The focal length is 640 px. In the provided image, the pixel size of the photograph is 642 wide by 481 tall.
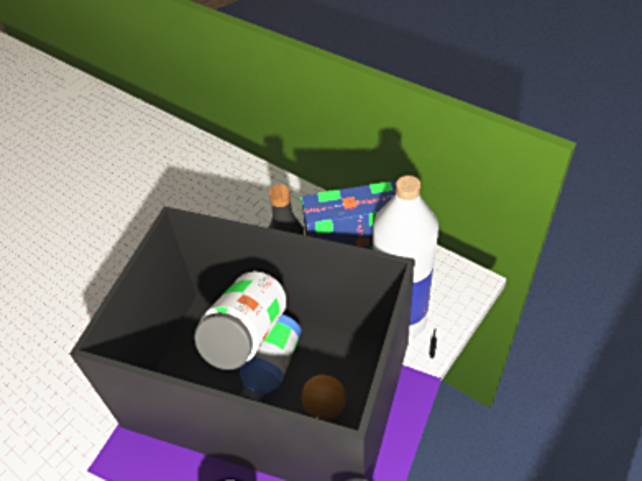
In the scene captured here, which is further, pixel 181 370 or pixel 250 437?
pixel 181 370

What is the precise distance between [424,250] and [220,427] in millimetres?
353

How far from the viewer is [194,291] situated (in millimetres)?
1097

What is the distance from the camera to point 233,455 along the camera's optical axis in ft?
2.916

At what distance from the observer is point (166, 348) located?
1.039 meters

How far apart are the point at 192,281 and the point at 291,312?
0.579ft

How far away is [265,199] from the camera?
4.105 ft

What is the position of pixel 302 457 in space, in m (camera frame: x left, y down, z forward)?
(0.023, 0.271, 0.805)

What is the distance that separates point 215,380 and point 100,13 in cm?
107.6

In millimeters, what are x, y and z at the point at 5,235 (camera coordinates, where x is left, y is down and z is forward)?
(613, -9, 1231)

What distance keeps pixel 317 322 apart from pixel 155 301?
0.263 meters

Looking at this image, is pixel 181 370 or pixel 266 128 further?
pixel 266 128

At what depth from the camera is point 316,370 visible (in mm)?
1003

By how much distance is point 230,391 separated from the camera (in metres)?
0.988

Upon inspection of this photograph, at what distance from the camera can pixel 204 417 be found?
0.812 meters

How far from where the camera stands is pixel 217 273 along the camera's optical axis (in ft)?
3.381

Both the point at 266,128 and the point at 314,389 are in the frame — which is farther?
the point at 266,128
